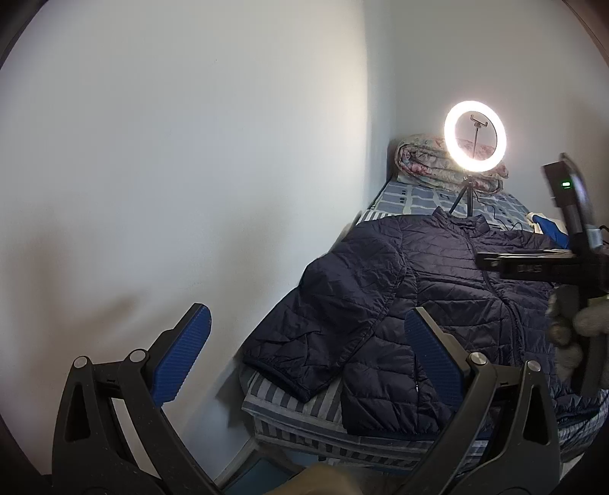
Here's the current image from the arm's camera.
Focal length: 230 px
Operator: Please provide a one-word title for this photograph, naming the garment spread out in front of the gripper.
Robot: Jacket
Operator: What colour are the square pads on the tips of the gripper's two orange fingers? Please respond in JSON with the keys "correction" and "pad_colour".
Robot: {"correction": "The gripper's fingers are black, not orange.", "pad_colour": "blue"}
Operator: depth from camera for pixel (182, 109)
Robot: 0.153 metres
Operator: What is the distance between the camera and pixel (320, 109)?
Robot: 0.393 metres
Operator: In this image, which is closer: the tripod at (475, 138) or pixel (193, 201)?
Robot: Pixel (193, 201)
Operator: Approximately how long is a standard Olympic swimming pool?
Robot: A standard Olympic swimming pool is 50 metres long.
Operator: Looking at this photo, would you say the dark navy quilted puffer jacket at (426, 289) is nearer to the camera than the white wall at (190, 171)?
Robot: No
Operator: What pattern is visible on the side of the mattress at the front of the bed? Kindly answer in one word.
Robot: Striped
